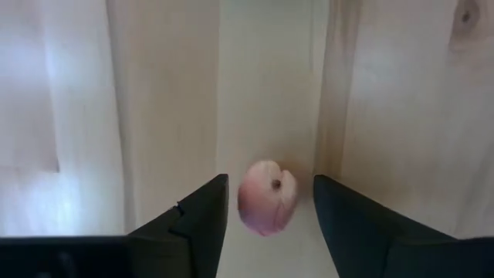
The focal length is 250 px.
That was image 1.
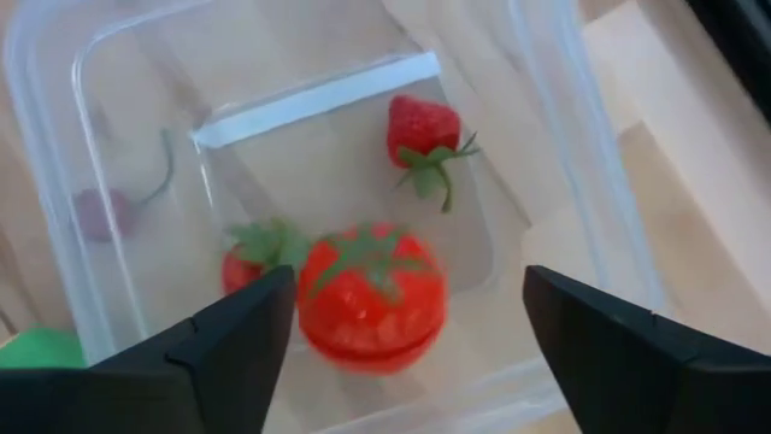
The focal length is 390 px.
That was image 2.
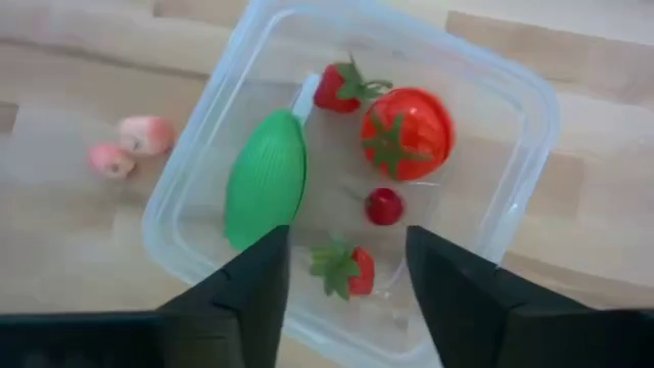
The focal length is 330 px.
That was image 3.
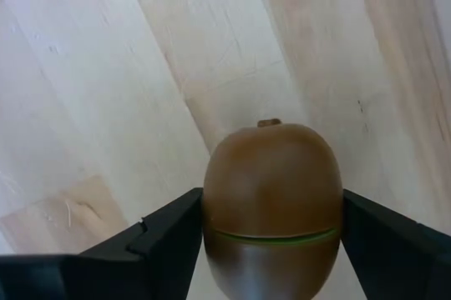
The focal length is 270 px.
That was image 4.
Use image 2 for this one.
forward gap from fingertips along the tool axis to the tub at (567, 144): 10 centimeters
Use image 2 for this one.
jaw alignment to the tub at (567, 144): right: 8 centimeters, up: 2 centimeters
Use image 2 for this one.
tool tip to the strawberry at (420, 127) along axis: 7 centimeters
